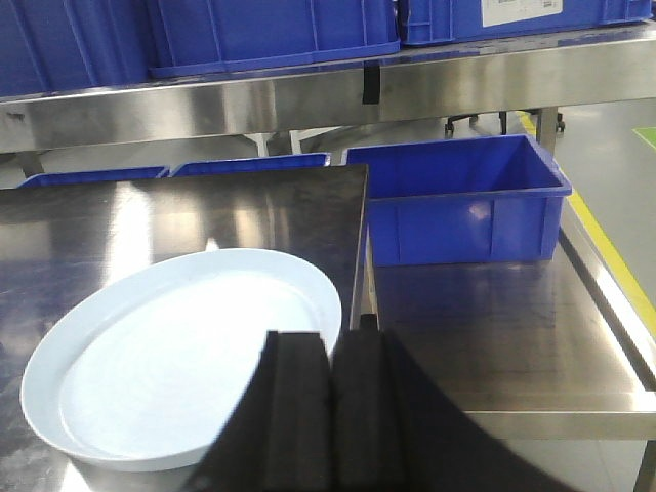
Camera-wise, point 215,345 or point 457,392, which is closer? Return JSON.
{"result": "point 215,345"}
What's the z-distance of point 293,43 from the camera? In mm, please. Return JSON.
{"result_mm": 695}
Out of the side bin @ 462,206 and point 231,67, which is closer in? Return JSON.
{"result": "point 231,67"}
